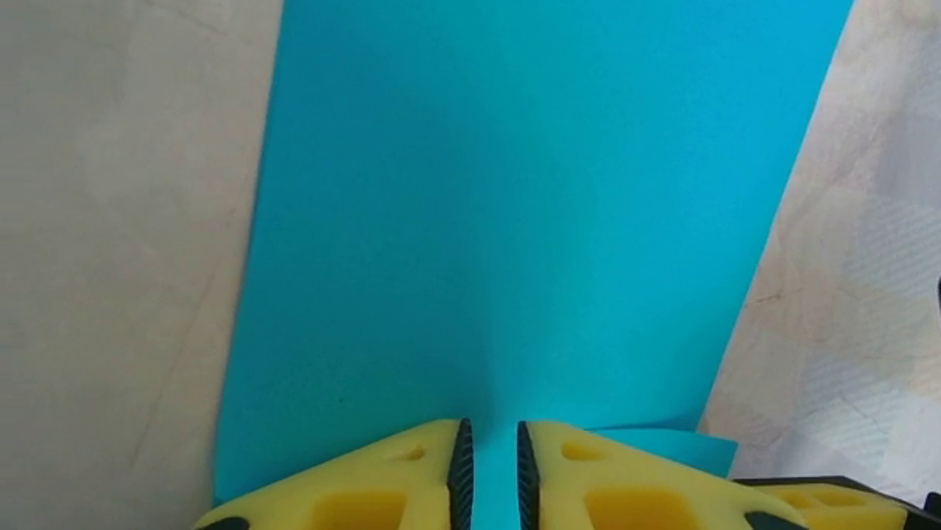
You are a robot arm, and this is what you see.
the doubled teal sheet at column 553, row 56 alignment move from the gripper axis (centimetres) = 0.8 right, then 5.6 up
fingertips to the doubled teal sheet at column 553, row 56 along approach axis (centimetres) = 1.9
